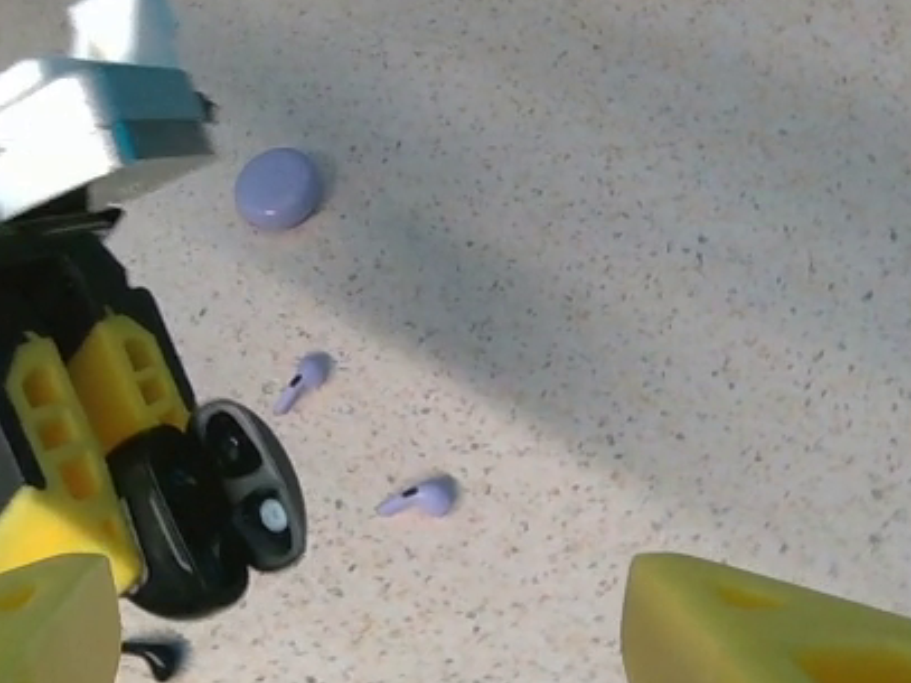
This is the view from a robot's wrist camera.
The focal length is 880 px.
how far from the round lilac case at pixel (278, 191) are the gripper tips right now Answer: 393 millimeters
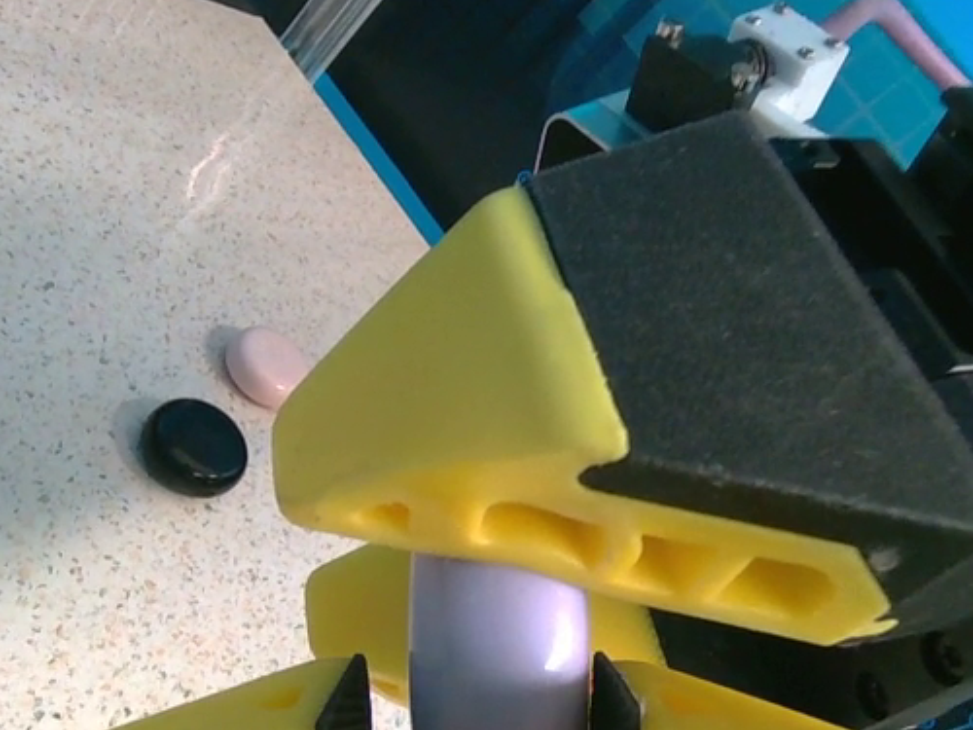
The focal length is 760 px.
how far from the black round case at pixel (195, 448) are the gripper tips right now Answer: 274 millimeters
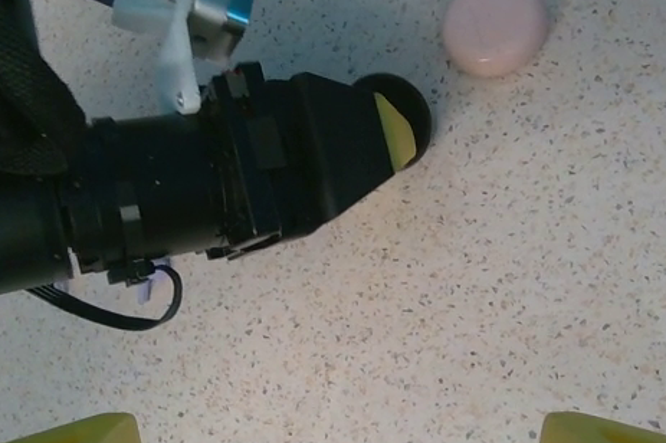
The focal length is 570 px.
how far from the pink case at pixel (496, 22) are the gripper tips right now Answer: 228 millimeters
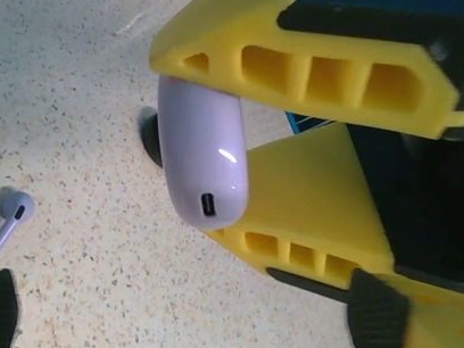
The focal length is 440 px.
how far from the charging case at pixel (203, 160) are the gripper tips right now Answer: 30 millimeters
